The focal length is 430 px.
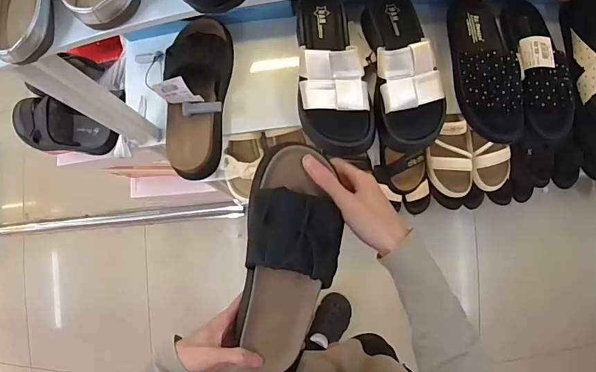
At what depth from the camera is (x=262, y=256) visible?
385 millimetres

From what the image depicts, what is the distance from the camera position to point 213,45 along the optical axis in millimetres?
562

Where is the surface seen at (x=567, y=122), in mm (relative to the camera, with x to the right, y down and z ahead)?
(415, -101, 556)

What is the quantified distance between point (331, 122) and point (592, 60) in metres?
0.439

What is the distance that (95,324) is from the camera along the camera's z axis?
1456 mm

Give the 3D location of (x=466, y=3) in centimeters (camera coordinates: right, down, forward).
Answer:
(27.6, -28.6, 59.8)

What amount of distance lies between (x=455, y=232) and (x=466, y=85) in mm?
943

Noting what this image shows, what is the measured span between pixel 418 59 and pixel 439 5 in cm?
17.9

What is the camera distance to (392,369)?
56.7cm

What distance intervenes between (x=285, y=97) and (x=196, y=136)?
141 millimetres

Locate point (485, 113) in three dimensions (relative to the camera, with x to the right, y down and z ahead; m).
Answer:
(0.267, -0.103, 0.557)

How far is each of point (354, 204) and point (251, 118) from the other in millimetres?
264

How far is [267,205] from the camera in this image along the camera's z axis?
1.292ft

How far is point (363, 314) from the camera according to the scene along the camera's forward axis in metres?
1.388

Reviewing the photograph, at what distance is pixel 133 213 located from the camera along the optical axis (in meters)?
1.520

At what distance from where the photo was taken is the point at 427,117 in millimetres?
563

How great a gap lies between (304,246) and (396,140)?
0.851 ft

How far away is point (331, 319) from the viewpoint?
134.5 centimetres
